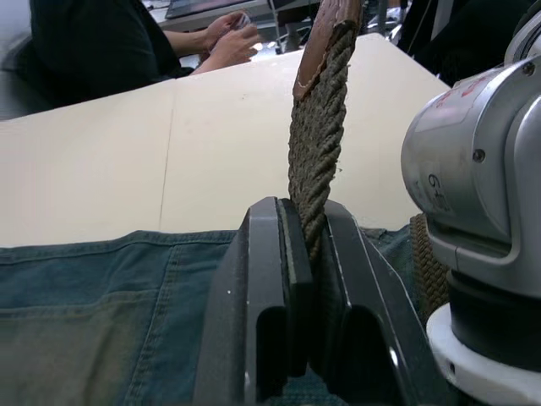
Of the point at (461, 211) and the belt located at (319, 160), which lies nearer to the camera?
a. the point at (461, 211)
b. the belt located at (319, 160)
b
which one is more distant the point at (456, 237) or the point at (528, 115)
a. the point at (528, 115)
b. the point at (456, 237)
b
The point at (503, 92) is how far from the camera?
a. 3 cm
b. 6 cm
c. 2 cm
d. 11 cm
d
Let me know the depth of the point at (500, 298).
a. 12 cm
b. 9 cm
a
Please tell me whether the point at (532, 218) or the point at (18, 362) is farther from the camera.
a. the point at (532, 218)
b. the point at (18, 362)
b
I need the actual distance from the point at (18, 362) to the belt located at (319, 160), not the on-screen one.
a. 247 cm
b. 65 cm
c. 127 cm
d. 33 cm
d
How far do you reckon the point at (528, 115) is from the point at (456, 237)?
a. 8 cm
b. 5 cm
b
